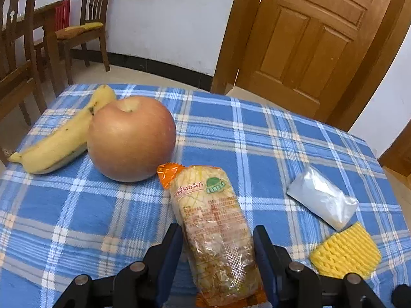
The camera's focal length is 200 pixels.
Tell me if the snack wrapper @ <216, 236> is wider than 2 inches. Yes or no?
No
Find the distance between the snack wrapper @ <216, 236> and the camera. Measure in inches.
4.2 inches
